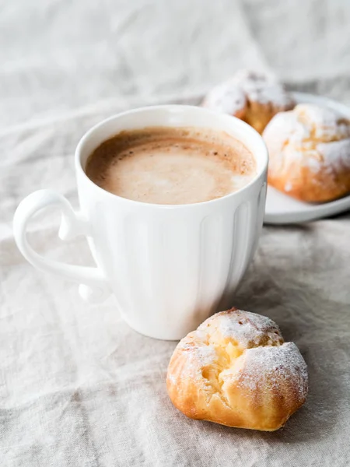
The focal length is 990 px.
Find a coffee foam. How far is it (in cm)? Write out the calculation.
Pixel: (172, 164)
Edge pixels: (86, 166), (254, 164)
Size in the image = sqrt((254 - 86)^2 + (166 - 164)^2) = 168 px
True size: about 8.4 cm
Depth = focal length * true size / size in the image = 990 * 8.4 / 168 = 49.5 cm
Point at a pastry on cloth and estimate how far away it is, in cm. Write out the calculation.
Pixel: (238, 372)
Edge pixels: (169, 363), (306, 383)
Size in the image = sqrt((306 - 169)^2 + (383 - 363)^2) = 138 px
True size: about 6.1 cm
Depth = focal length * true size / size in the image = 990 * 6.1 / 138 = 43.8 cm
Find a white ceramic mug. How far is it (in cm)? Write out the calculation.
Pixel: (156, 236)
Edge pixels: (28, 259), (261, 212)
Size in the image = sqrt((261 - 28)^2 + (259 - 212)^2) = 238 px
True size: about 11.2 cm
Depth = focal length * true size / size in the image = 990 * 11.2 / 238 = 46.6 cm
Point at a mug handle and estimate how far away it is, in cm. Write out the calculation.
Pixel: (66, 232)
Edge pixels: (26, 197), (99, 301)
Size in the image = sqrt((99 - 26)^2 + (301 - 197)^2) = 127 px
True size: about 5.9 cm
Depth = focal length * true size / size in the image = 990 * 5.9 / 127 = 46.0 cm
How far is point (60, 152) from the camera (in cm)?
65.1
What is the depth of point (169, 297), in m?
0.47
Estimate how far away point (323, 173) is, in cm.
57.9
